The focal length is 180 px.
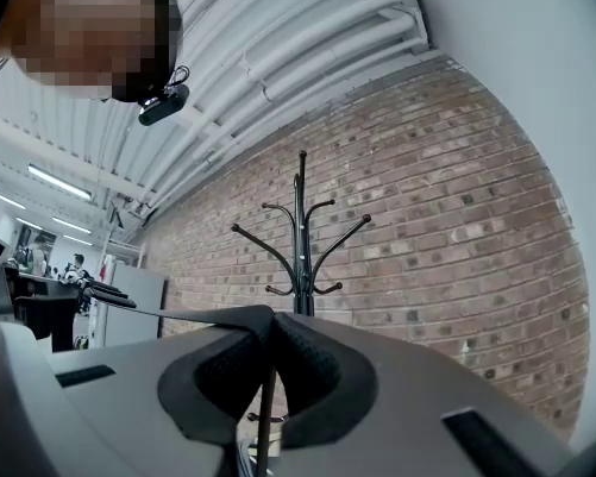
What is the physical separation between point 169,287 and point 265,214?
1319 millimetres

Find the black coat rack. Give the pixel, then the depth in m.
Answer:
(300, 237), 0.502 m

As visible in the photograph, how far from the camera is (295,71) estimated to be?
2.650 feet

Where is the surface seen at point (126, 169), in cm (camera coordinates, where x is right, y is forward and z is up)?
(-250.5, 182.3, 99.4)

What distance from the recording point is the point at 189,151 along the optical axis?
1407mm

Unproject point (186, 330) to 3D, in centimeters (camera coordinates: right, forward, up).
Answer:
(-83.4, 115.4, -72.9)

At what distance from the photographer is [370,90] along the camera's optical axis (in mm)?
873

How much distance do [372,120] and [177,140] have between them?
1.959 m

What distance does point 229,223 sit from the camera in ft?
3.980

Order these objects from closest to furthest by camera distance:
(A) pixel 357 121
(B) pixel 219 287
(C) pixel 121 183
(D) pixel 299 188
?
1. (D) pixel 299 188
2. (A) pixel 357 121
3. (B) pixel 219 287
4. (C) pixel 121 183

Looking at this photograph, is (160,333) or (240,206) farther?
(160,333)

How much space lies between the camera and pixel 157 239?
208.6cm

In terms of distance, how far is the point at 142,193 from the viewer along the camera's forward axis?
1.820 metres

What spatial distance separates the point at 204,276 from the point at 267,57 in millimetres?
1496

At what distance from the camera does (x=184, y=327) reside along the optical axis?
46.08 inches

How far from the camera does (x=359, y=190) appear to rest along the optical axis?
2.513 feet

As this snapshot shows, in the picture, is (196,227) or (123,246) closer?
(196,227)

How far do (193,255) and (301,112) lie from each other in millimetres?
1443

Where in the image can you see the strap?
(163, 317)
